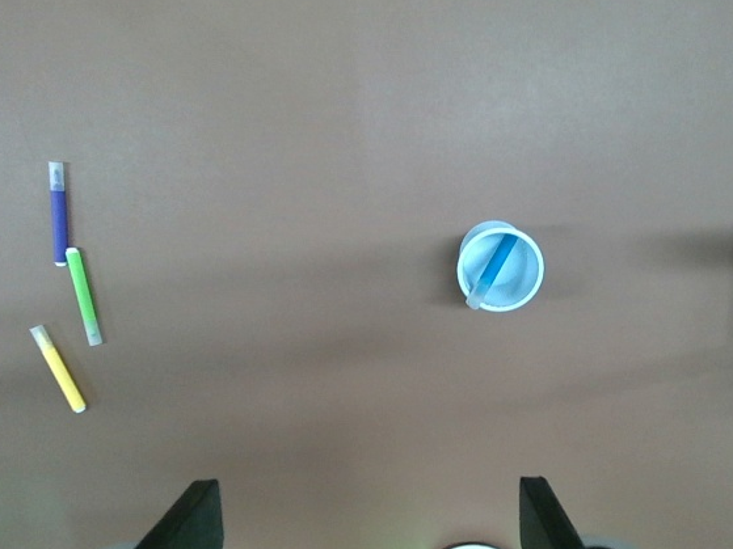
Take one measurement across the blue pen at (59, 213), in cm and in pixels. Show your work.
Actual size ≈ 13.2 cm
Endpoints: (56, 161), (62, 266)
Size in pixels = √((62 - 56)² + (266 - 161)²) = 105 px
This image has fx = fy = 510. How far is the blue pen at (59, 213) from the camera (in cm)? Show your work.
Depth = focal length × actual size / size in pixels = 510 × 13.2 / 105 = 64.1 cm
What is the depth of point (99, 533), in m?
0.772
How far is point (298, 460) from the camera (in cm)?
71.8
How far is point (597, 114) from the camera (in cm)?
57.9
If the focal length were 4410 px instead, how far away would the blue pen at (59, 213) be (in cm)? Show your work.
Depth = focal length × actual size / size in pixels = 4410 × 13.2 / 105 = 554.4 cm
